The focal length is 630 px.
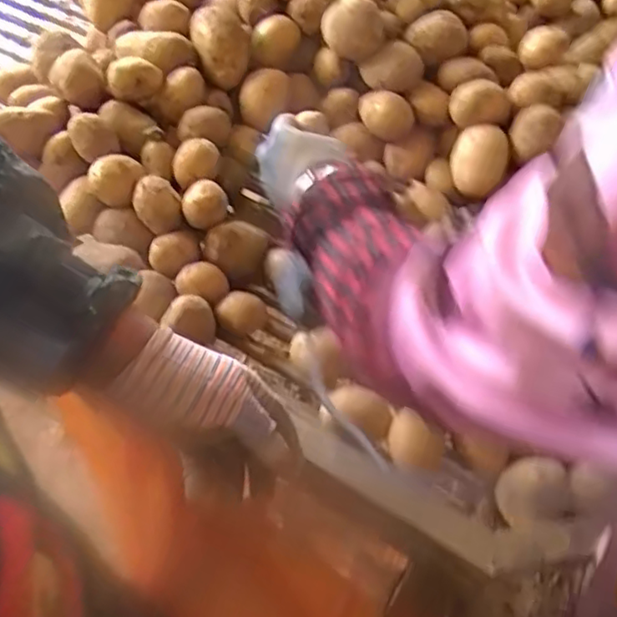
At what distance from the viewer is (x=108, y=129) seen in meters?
0.65

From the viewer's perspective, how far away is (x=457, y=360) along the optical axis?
0.28m

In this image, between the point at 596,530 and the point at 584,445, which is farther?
the point at 596,530

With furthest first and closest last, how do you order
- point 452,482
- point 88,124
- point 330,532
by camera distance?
1. point 330,532
2. point 88,124
3. point 452,482

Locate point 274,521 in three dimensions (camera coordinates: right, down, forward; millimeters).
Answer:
(-46, 290, 872)

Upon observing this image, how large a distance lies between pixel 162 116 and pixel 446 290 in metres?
0.53

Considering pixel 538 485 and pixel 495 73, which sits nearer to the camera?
pixel 538 485

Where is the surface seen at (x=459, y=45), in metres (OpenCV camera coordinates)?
(0.179, -0.311, 0.724)

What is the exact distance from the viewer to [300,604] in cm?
85.6

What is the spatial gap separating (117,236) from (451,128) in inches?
15.16

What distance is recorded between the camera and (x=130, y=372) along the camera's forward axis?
0.41 meters

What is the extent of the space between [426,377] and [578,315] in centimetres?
10.6

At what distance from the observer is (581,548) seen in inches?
18.23

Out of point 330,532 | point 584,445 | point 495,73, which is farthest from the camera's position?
point 330,532

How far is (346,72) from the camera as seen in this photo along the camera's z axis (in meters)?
0.76

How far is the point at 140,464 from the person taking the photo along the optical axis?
3.238 feet

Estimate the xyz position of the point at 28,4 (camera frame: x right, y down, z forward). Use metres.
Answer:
(-0.405, -0.441, 0.915)

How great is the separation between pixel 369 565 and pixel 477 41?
0.70 metres

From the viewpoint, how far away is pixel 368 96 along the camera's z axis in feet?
2.34

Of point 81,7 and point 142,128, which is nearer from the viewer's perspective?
point 142,128

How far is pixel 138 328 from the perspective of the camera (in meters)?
0.41

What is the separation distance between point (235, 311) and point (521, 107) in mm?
397

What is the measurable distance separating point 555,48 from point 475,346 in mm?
599
